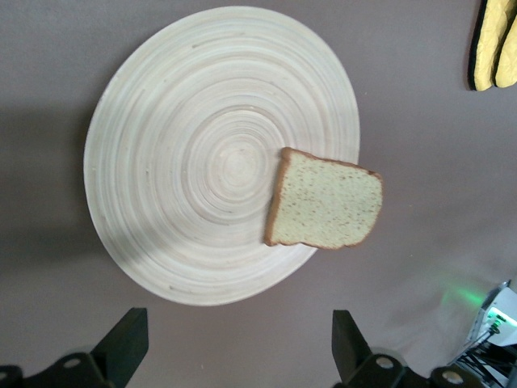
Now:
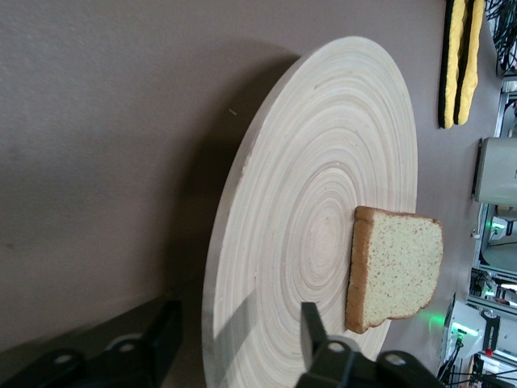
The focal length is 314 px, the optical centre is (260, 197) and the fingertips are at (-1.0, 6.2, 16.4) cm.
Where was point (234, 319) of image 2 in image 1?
[118, 189]
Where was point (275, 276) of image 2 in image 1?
[173, 178]
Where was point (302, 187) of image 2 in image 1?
[204, 120]
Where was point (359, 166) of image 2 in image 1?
[284, 112]
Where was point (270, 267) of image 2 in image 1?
[167, 170]
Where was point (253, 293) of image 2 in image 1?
[145, 182]
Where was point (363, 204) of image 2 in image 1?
[293, 146]
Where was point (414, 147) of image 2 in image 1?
[352, 102]
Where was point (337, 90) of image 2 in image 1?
[229, 47]
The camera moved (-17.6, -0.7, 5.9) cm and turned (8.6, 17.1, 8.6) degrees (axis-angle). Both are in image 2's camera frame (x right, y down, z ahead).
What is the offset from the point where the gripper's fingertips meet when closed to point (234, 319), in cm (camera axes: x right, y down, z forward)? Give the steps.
Same point in image 1: (118, 189)
Lens distortion: small
With the camera's turn undone = (118, 189) rotated by (-8.6, -17.1, -8.6) degrees = (-16, 275)
Disparity in x = -16 − 234 = -250 px
Pixels from centre = -16 − 260 = -276 px
Depth = (focal length × move right − pixels from centre × move ahead) ÷ disparity = (314 × (-17.6) − (-276) × 5.9) ÷ (-250) = (-5526.4 − (-1628.4)) ÷ (-250) = -3898 ÷ (-250) = 15.6 cm
Right of the camera = (x − centre x) × depth ÷ focal length = (234 − 260) × 15.6 ÷ 314 = -1.3 cm
Down from the camera = (y − centre y) × depth ÷ focal length = (319 − 197) × 15.6 ÷ 314 = 6.1 cm
Offset = (right, down, depth) − fingertips = (-1.3, 6.1, 15.6) − (-1.0, 6.2, 16.4) = (-0.3, -0.1, -0.8) cm
Between the fingers? yes
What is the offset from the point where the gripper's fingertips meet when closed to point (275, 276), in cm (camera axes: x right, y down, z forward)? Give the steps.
Same point in image 1: (173, 178)
Lens distortion: small
With the camera's turn undone = (173, 178) rotated by (-8.6, -17.1, -8.6) degrees = (60, 249)
Disparity in x = 60 − 275 = -215 px
Pixels from centre = 60 − 260 = -200 px
Depth = (focal length × move right − pixels from centre × move ahead) ÷ disparity = (314 × (-17.6) − (-200) × 5.9) ÷ (-215) = (-5526.4 − (-1180)) ÷ (-215) = -4346.4 ÷ (-215) = 20.2 cm
Right of the camera = (x − centre x) × depth ÷ focal length = (275 − 260) × 20.2 ÷ 314 = 1.0 cm
Down from the camera = (y − centre y) × depth ÷ focal length = (276 − 197) × 20.2 ÷ 314 = 5.1 cm
Offset = (right, down, depth) − fingertips = (1.0, 5.1, 20.2) − (-1.0, 6.2, 16.4) = (2.0, -1.1, 3.8) cm
Between the fingers? no
